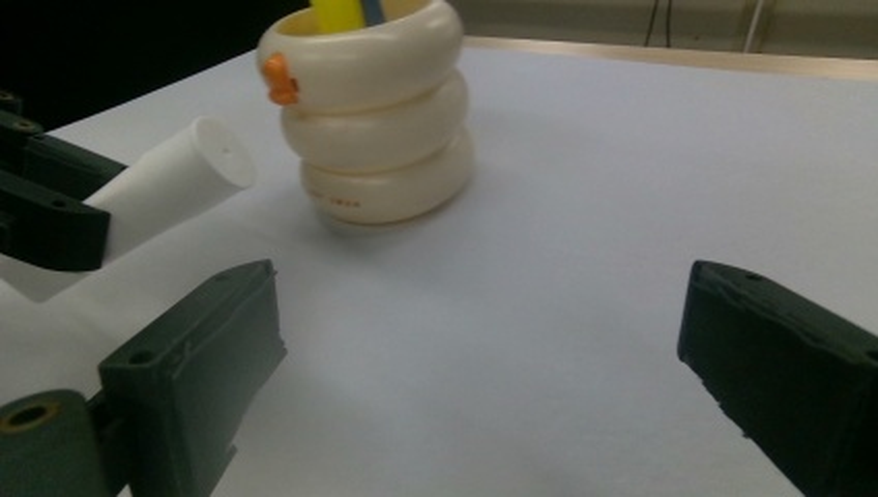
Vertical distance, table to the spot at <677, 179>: 0.0 cm
